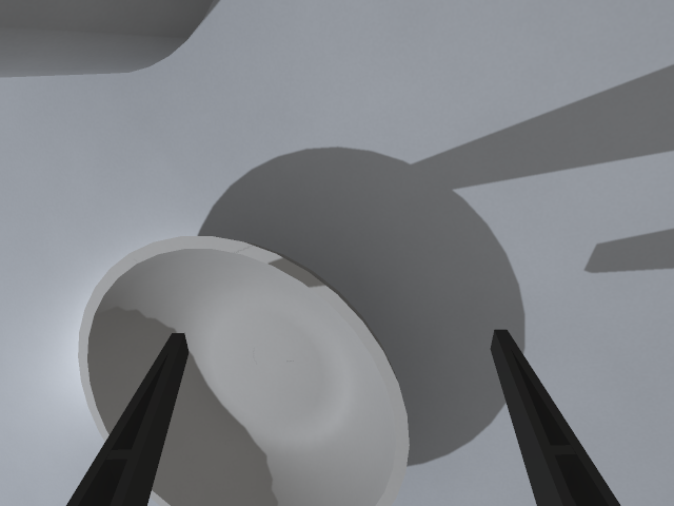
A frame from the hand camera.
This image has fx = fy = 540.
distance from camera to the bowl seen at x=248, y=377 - 6 in
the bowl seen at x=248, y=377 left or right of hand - left
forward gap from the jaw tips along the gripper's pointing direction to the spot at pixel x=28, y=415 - 2 in
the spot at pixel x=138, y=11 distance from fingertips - 3 in
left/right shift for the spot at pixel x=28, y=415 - 4 in to the left
